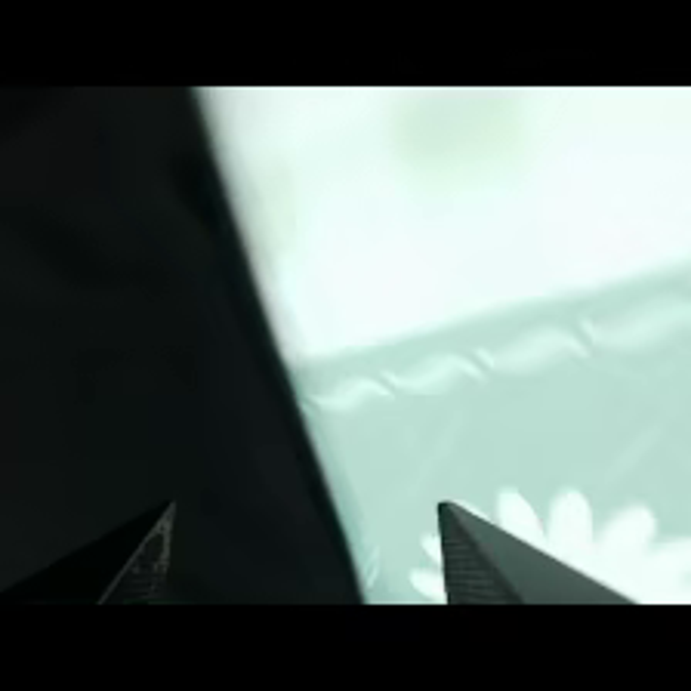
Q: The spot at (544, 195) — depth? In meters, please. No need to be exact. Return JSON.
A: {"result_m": 0.23}
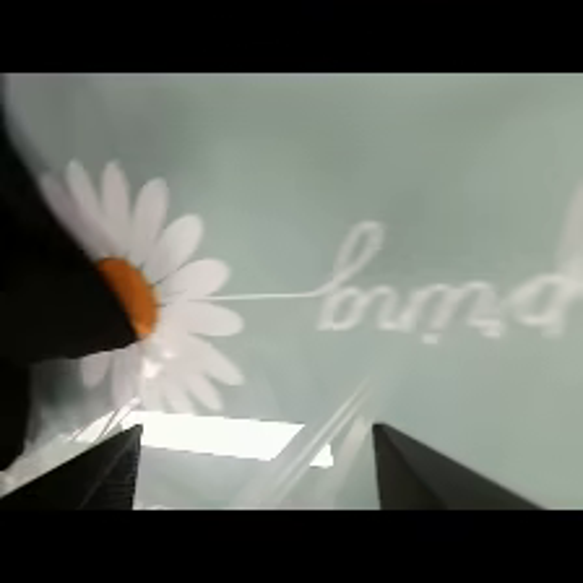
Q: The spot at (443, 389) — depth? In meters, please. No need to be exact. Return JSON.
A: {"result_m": 0.20}
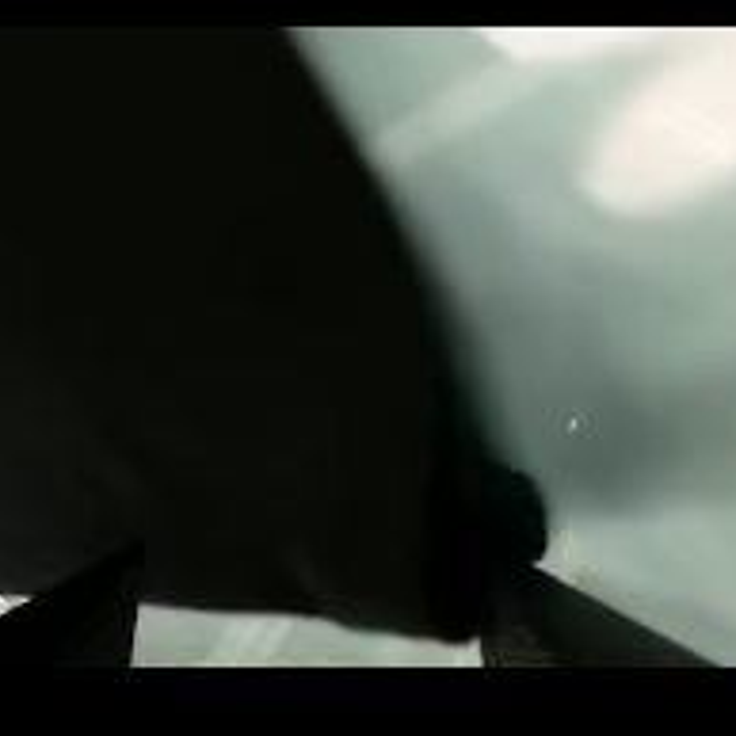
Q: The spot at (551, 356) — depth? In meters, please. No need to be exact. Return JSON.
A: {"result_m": 0.15}
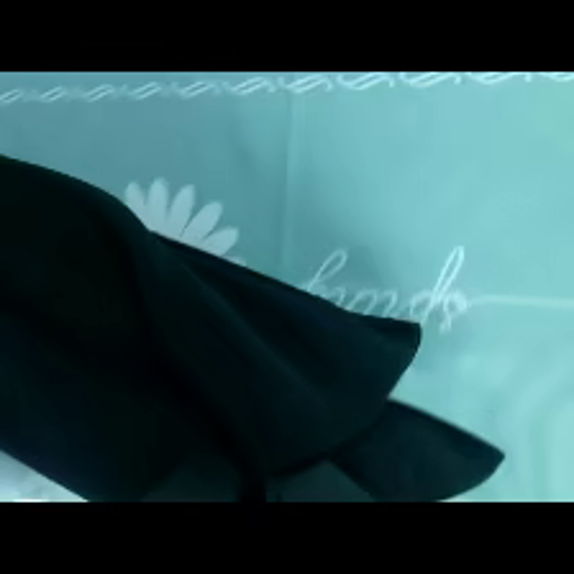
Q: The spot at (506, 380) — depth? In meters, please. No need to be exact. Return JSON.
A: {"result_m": 0.34}
